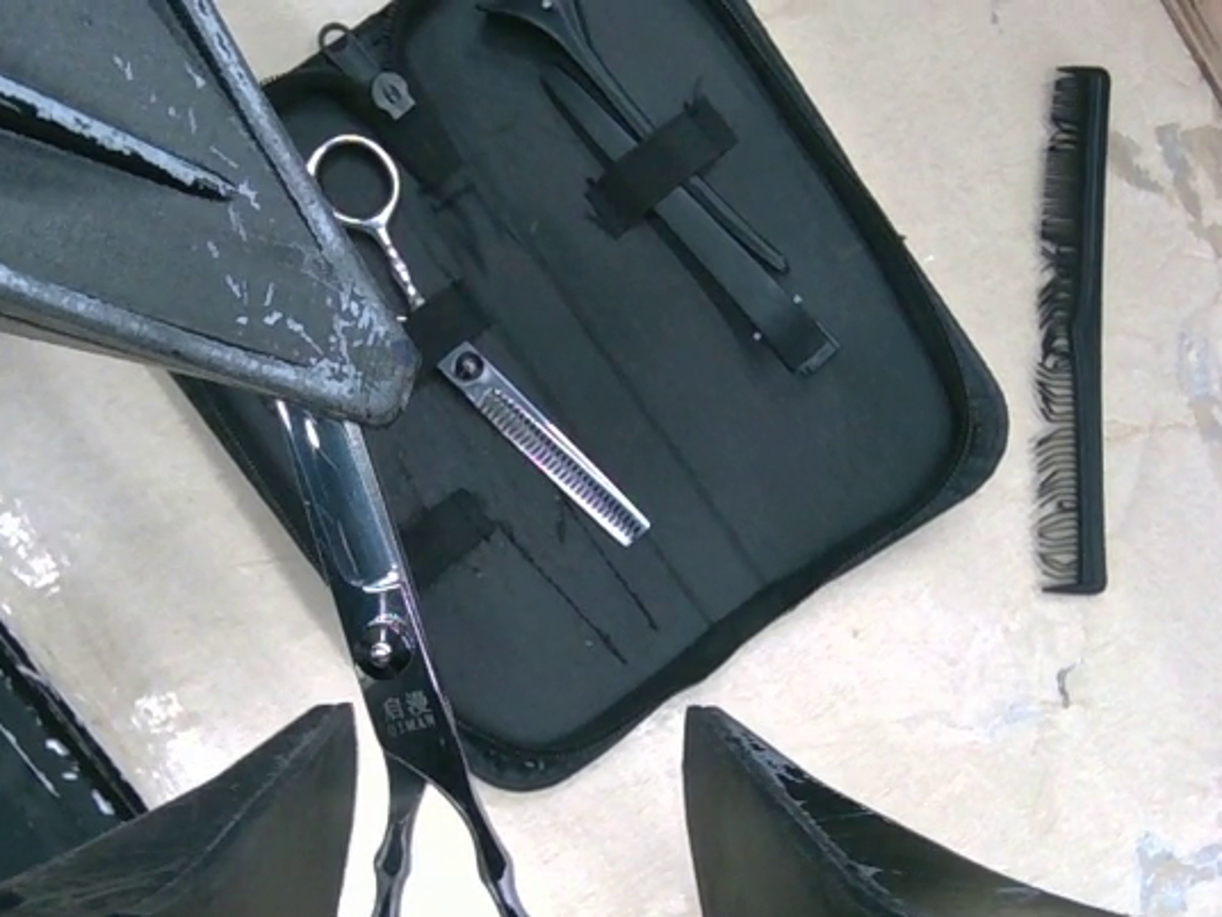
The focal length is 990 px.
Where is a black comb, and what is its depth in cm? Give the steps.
Position in the image: (1079, 101)
Edges: (1070, 591), (1073, 67)
Size in the image = sqrt((1073 - 1070)^2 + (591 - 67)^2) = 524 px
Physical size ≈ 17.2 cm
Depth = focal length * physical size / size in the image = 990 * 17.2 / 524 = 32.5 cm
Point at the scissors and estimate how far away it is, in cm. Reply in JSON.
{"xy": [530, 432], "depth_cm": 29.2}
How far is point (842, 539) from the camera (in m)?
0.298
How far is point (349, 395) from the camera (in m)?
0.138
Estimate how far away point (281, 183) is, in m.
0.134
